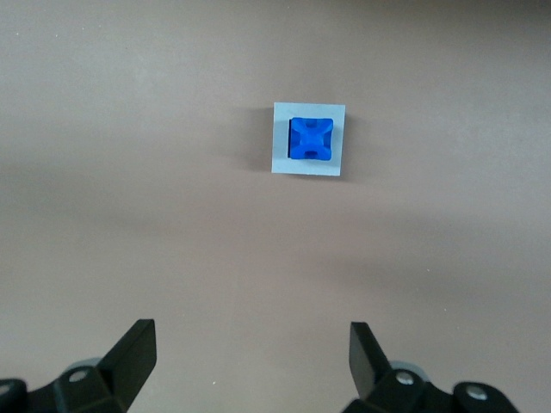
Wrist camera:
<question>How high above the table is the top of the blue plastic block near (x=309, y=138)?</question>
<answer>approx. 15.1 cm</answer>
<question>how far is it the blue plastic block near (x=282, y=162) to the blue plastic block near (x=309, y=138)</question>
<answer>approx. 8.3 cm</answer>
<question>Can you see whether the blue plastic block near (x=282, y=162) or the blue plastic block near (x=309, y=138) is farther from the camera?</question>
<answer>the blue plastic block near (x=282, y=162)</answer>
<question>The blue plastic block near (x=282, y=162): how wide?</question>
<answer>approx. 9.0 cm</answer>
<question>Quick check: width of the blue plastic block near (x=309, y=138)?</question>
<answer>approx. 4.6 cm</answer>
